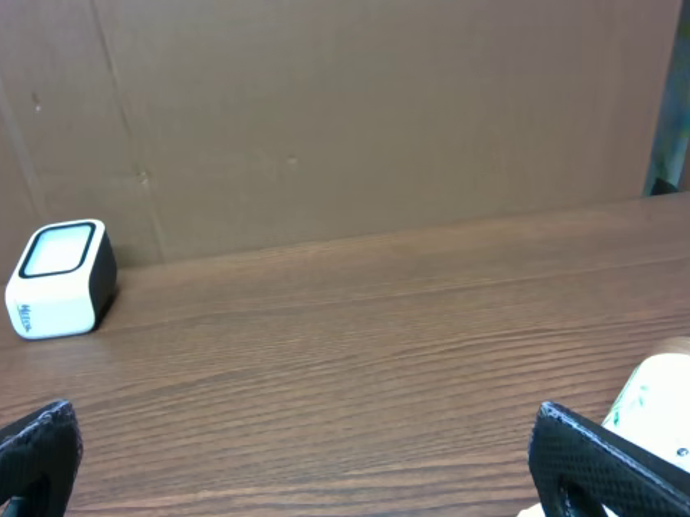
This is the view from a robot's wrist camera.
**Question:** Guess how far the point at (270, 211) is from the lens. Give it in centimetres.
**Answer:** 62.1 centimetres

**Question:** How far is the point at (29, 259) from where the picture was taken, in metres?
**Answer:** 0.484 metres

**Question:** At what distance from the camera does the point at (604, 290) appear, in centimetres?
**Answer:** 47.8 centimetres

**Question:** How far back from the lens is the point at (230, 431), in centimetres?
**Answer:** 34.0 centimetres

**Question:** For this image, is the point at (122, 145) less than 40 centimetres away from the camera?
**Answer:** No

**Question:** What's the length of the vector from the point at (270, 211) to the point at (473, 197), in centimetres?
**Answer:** 27.4 centimetres

